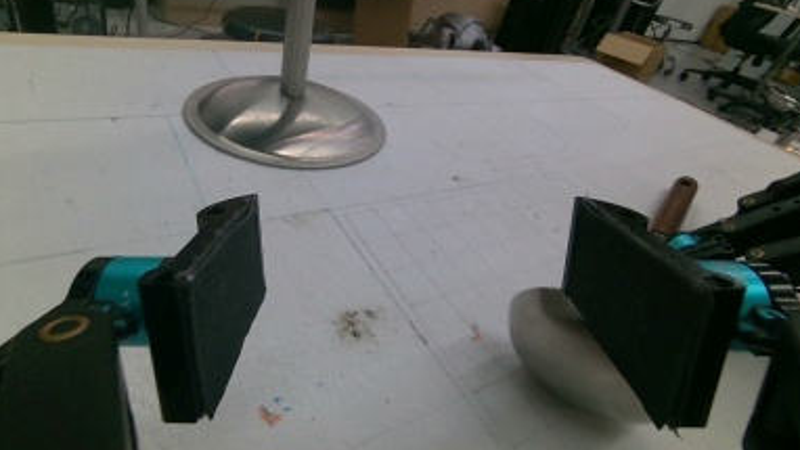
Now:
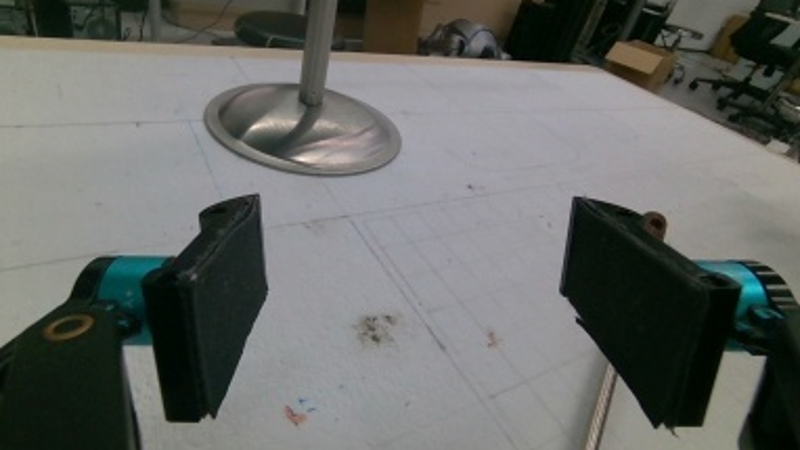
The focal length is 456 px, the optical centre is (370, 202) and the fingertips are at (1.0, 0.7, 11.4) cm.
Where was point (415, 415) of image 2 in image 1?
[395, 412]
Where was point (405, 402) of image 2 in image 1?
[385, 399]
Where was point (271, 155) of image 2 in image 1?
[251, 149]
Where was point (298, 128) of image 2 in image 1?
[280, 122]
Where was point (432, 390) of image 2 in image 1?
[413, 386]
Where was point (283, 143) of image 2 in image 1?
[265, 137]
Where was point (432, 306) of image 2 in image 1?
[414, 300]
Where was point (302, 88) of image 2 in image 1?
[283, 80]
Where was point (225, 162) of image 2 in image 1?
[203, 156]
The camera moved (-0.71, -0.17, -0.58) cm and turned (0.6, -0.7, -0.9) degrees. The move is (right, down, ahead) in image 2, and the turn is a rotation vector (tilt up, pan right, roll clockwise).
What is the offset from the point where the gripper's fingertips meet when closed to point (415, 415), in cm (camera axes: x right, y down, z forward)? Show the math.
Match in image 1: (395, 412)
Lens distortion: small
Without the rotation = (395, 412) rotated by (-0.6, 0.7, 0.9) degrees = (397, 418)
Parallax in x = 397 - 415 = -18 px
Pixels from centre = 397 - 370 = 27 px
Depth = (focal length * move right - pixels from centre * move ahead) / parallax = (456 * (-0.71) - 27 * (-0.58)) / (-18) = (-323.76 - (-15.66)) / (-18) = -308.1 / (-18) = 17.1 cm
Right of the camera = (x - centre x) * depth / focal length = (415 - 370) * 17.1 / 456 = 1.7 cm
Down from the camera = (y - centre y) * depth / focal length = (415 - 202) * 17.1 / 456 = 8.0 cm
Offset = (right, down, depth) - fingertips = (1.7, 8.0, 17.1) - (1.0, 0.7, 11.4) = (0.7, 7.3, 5.7) cm
Between the fingers? no
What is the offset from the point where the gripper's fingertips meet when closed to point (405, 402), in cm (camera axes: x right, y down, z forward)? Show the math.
Match in image 1: (385, 399)
Lens distortion: small
Without the rotation = (385, 399) rotated by (-0.6, 0.7, 0.9) degrees = (388, 405)
Parallax in x = 388 - 405 = -17 px
Pixels from centre = 388 - 370 = 18 px
Depth = (focal length * move right - pixels from centre * move ahead) / parallax = (456 * (-0.71) - 18 * (-0.58)) / (-17) = (-323.76 - (-10.44)) / (-17) = -313.32 / (-17) = 18.4 cm
Right of the camera = (x - centre x) * depth / focal length = (405 - 370) * 18.4 / 456 = 1.4 cm
Down from the camera = (y - centre y) * depth / focal length = (402 - 202) * 18.4 / 456 = 8.1 cm
Offset = (right, down, depth) - fingertips = (1.4, 8.1, 18.4) - (1.0, 0.7, 11.4) = (0.4, 7.4, 7.0) cm
Between the fingers? no
